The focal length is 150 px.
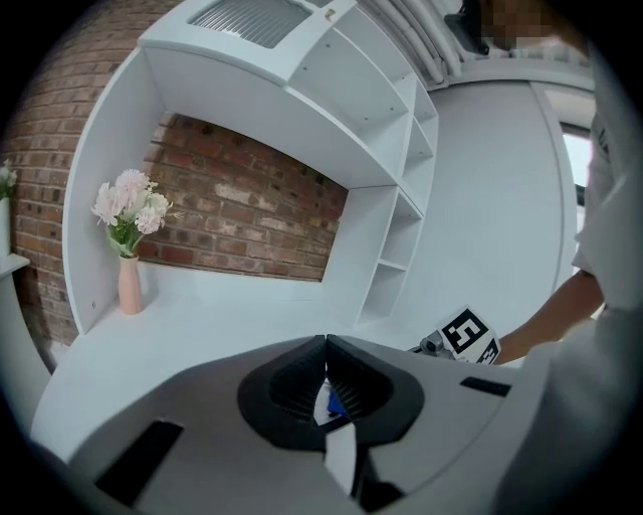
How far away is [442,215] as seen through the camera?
821mm

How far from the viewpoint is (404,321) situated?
3.040 feet

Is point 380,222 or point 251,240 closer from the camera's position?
point 380,222

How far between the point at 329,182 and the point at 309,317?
57.4cm

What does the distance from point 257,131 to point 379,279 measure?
0.78 metres

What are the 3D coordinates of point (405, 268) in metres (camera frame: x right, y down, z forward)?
(0.356, 0.039, 0.635)

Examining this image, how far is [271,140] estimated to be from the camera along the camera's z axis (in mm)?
368

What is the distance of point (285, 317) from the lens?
459mm

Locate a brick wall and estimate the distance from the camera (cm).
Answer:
(251, 206), 49.2 cm

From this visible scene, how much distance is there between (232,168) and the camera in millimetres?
416

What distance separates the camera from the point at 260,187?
0.49 metres

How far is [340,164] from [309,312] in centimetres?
51.7

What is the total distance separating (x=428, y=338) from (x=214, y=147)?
72.6cm

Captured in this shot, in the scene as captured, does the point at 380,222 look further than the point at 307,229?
No

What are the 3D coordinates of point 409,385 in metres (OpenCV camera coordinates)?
(0.032, 0.049, 0.044)

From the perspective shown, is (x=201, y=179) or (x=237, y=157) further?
(x=237, y=157)

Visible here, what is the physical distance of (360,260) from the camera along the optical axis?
0.53 m

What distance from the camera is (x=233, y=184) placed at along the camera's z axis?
0.43m
